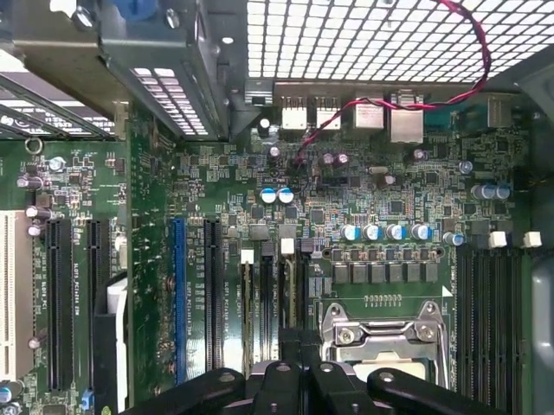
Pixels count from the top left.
From the camera, how far is the motherboard @ [389, 208]?
a) 5.8 centimeters
b) 19.6 centimeters
c) 10.7 centimeters
d) 36.0 centimeters
-> b
What is the distance between the camera and the spot at pixel [106, 62]?
a) 5.3 centimeters
b) 8.9 centimeters
c) 3.2 centimeters
-> b
From where this photo was taken, how far away is the spot at pixel [277, 284]?
a) 18.9 centimeters
b) 41.1 centimeters
c) 8.7 centimeters
-> a
Quick one: depth of the spot at pixel [402, 282]?
a) 88.6 centimeters
b) 41.6 centimeters
c) 9.2 centimeters
d) 19.6 centimeters
-> d
Which is the far one, the spot at pixel [329, 318] or the spot at pixel [267, 51]?
a) the spot at pixel [329, 318]
b) the spot at pixel [267, 51]
-> a
depth of the spot at pixel [306, 339]
a) 3.1 centimeters
b) 14.6 centimeters
c) 6.7 centimeters
-> b
Would you say the spot at pixel [79, 255] lies more than 13 centimeters from where the camera is?
a) No
b) Yes
-> b
